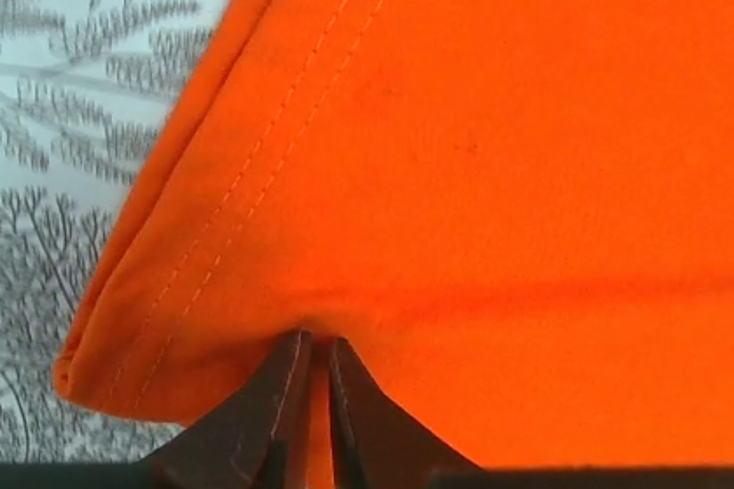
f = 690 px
how far from the orange fabric @ (530,123) are the gripper tips right now
Report lengths in millimetres. A rough figure will do.
65 millimetres
